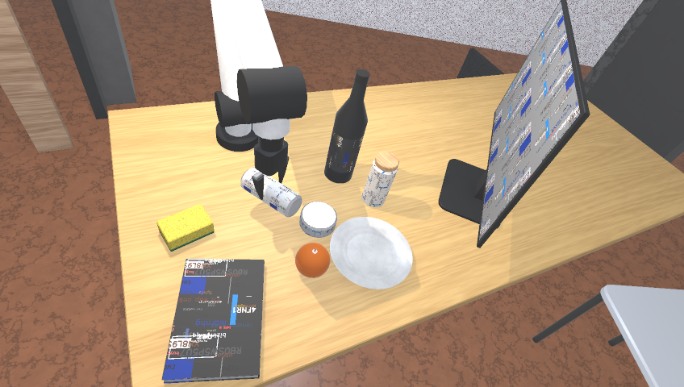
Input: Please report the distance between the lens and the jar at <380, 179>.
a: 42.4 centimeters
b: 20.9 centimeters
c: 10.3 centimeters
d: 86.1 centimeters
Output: d
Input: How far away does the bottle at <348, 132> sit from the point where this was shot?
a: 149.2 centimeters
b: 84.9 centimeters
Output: b
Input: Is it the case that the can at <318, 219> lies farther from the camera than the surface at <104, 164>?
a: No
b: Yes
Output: a
